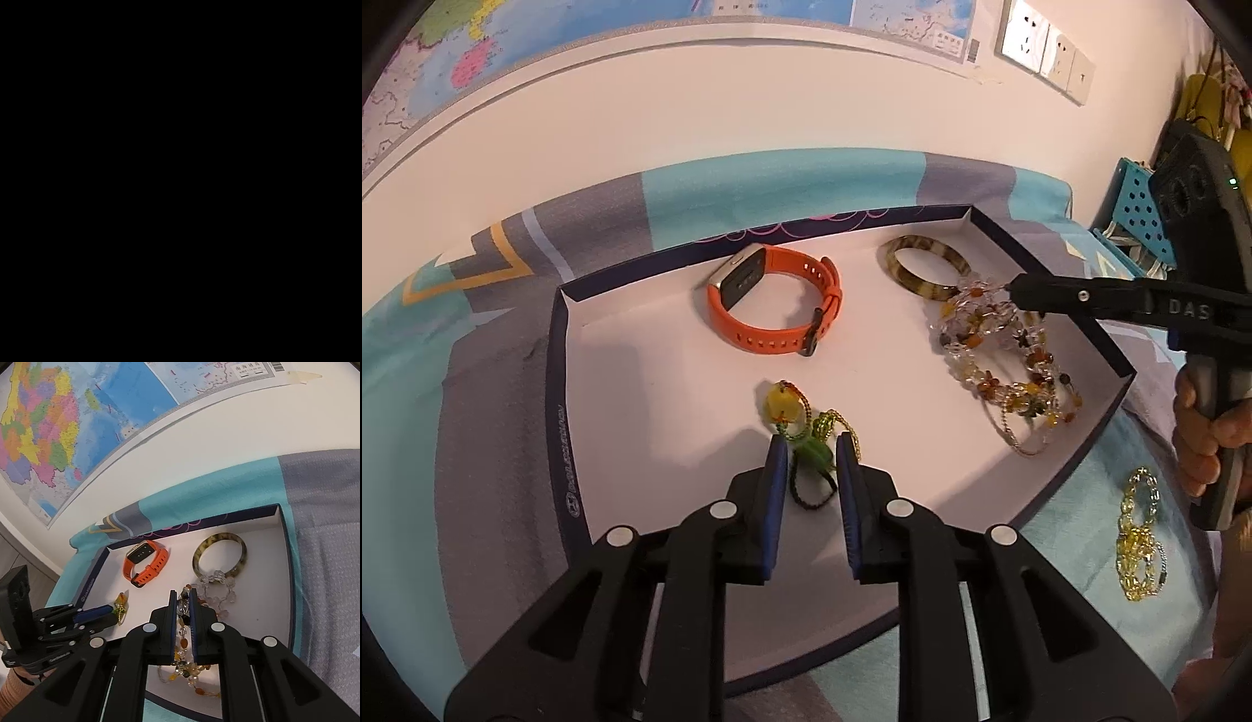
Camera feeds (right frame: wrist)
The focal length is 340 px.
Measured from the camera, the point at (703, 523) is 7cm away.
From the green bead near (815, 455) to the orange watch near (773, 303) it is 9cm.
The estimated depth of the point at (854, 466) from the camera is 10cm.
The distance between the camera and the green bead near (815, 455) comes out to 13cm.
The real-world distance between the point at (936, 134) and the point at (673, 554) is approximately 38cm.
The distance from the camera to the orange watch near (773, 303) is 18cm.
